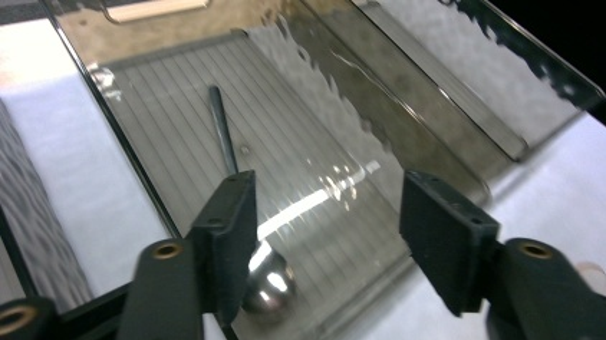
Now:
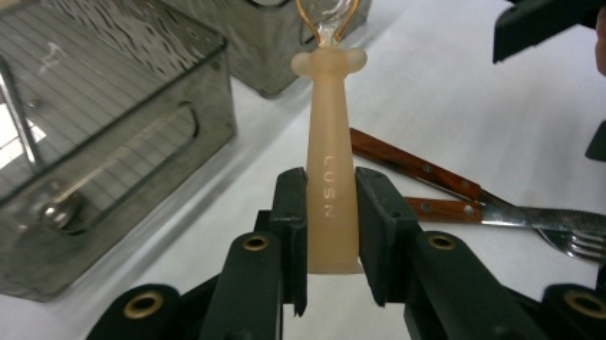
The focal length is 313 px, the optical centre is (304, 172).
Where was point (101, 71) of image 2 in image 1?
[297, 129]
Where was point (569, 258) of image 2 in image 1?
out of view
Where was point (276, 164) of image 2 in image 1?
hidden
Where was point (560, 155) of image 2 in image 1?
out of view
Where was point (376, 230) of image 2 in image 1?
on the gripper
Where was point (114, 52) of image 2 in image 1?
[308, 111]
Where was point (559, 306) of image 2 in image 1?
on the gripper
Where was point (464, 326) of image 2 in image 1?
on the gripper
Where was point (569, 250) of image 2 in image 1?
out of view
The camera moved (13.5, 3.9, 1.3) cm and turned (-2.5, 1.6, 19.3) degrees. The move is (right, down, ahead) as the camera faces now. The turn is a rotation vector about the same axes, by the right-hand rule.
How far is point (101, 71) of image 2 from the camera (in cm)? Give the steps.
Same point in image 1: (297, 129)
Lens distortion: small
Corrected for the turn = (297, 129) rotated by (2.5, -1.6, -19.3) degrees = (272, 121)
Parallax in x = 272 - 101 = 171 px
Pixels from centre = 272 - 304 = -32 px
Depth = (focal length · move right - pixels from centre · move ahead) / parallax = (313 · 13.5 - (-32) · 1.3) / 171 = (4225.5 - (-41.6)) / 171 = 4267.1 / 171 = 25.0 cm
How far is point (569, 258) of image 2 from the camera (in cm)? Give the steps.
Same point in image 1: out of view, so can't triangulate
Depth by eye ≈ 19.6 cm
